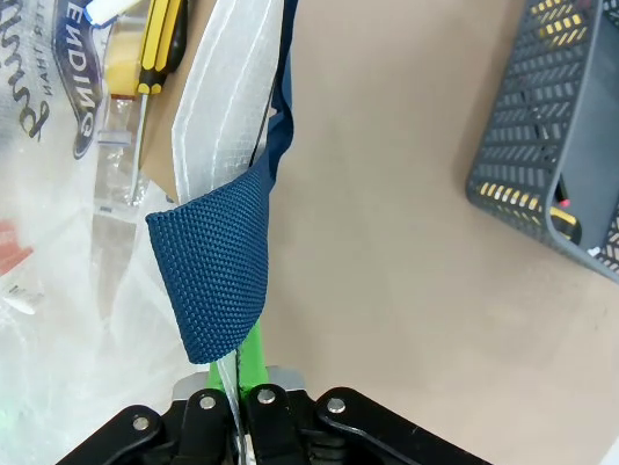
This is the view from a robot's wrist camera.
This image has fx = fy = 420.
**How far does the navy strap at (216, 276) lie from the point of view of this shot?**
Maybe 9.4 centimeters.

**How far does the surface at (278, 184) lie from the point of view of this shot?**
Maybe 35.7 centimeters.

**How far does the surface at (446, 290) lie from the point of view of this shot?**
Maybe 38.7 centimeters.

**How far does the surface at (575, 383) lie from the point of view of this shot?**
Maybe 42.7 centimeters.

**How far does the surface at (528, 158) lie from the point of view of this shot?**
Maybe 26.9 centimeters.

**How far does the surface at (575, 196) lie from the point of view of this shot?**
Maybe 36.5 centimeters.

